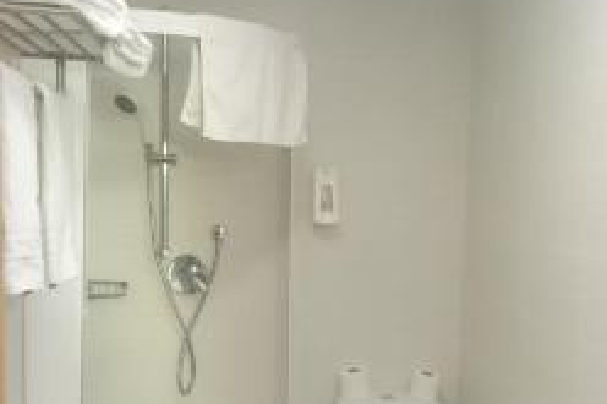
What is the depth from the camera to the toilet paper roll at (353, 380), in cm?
296.1
